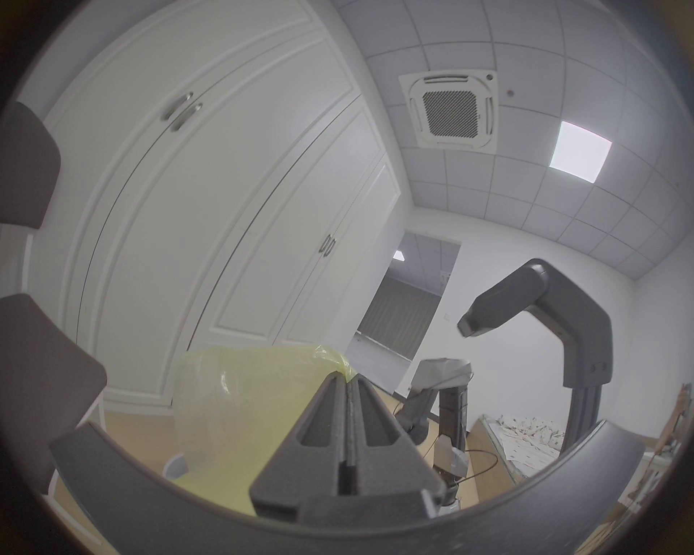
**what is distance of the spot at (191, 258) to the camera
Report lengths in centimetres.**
Approximately 47.3 cm.

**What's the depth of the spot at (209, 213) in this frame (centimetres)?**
Approximately 47.5 cm.

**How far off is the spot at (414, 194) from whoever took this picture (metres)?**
Approximately 2.889 m.

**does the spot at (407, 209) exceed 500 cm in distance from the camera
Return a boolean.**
False

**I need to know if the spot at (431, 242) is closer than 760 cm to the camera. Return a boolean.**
True

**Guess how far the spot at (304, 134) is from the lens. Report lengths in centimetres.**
Approximately 61.4 cm.

